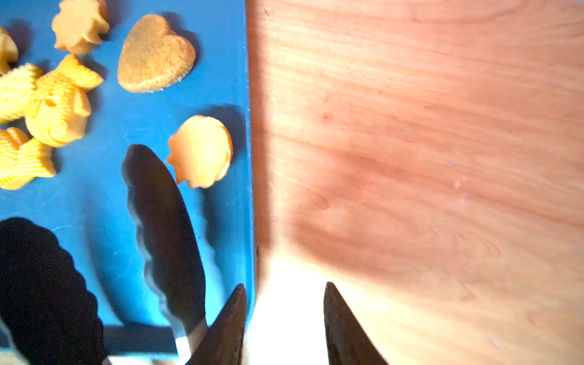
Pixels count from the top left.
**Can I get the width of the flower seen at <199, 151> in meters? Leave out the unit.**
0.039

